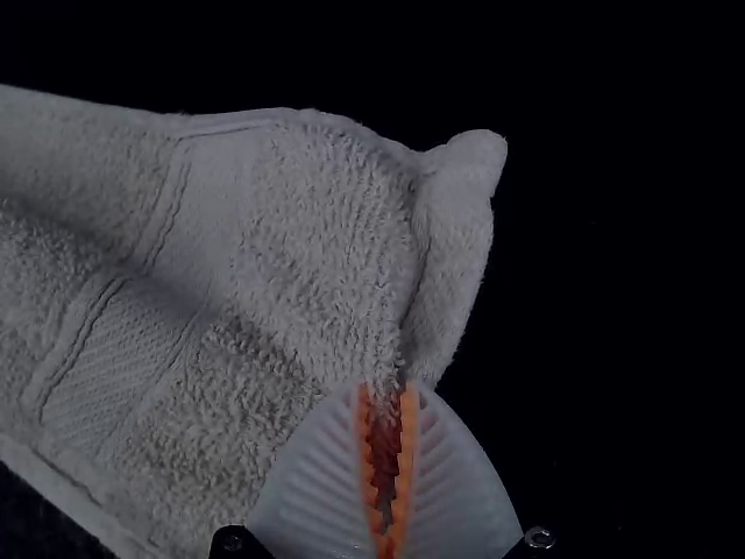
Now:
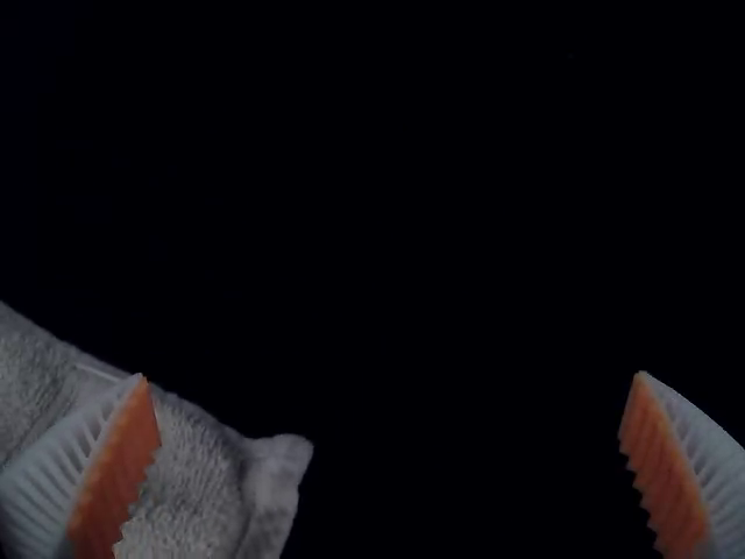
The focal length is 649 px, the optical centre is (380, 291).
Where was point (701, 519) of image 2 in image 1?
on the gripper
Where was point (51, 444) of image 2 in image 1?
on the gripper
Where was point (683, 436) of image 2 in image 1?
on the gripper
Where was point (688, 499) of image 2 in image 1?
on the gripper
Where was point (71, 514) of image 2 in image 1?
on the gripper
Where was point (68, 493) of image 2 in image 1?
on the gripper
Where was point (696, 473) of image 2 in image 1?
on the gripper
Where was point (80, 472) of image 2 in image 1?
on the gripper
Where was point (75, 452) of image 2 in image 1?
on the gripper
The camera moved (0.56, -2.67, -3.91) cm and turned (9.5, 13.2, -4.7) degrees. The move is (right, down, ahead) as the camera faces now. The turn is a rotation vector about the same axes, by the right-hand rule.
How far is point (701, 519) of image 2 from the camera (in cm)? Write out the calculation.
Match in image 1: it moves with the camera, so can't triangulate
Depth ≈ 6.0 cm
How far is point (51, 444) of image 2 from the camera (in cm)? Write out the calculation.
Match in image 1: it moves with the camera, so can't triangulate
Depth ≈ 6.8 cm
